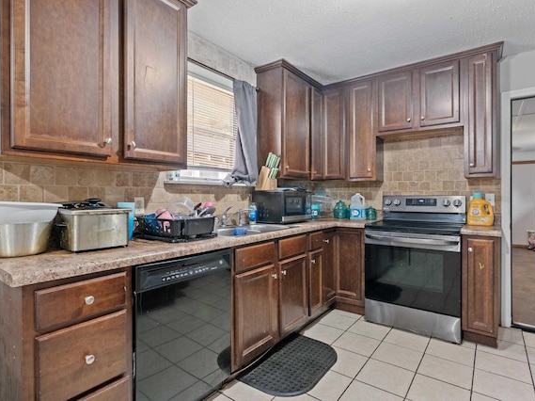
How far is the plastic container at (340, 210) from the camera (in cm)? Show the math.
Opposite edges: (341, 199), (341, 219)
Real span ≈ 23.5 cm
Span in pixels = 219 − 199 = 20 px
Focal length ≈ 310 px
Distance from the camera = focal length × real span ÷ span in pixels = 310 × 23.5 ÷ 20 = 364.2 cm
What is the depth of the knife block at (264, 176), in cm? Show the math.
Opposite edges: (265, 166), (265, 190)
Real span ≈ 23.4 cm
Span in pixels = 190 − 166 = 24 px
Distance from the camera = focal length × real span ÷ span in pixels = 310 × 23.4 ÷ 24 = 302.2 cm
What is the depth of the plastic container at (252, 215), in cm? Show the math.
Opposite edges: (252, 203), (252, 225)
Real span ≈ 20.6 cm
Span in pixels = 225 − 203 = 22 px
Distance from the camera = focal length × real span ÷ span in pixels = 310 × 20.6 ÷ 22 = 290.3 cm
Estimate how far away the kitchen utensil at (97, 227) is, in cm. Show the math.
Opposite edges: (56, 226), (128, 226)
Real span ≈ 34.1 cm
Span in pixels = 128 − 56 = 72 px
Distance from the camera = focal length × real span ÷ span in pixels = 310 × 34.1 ÷ 72 = 146.8 cm
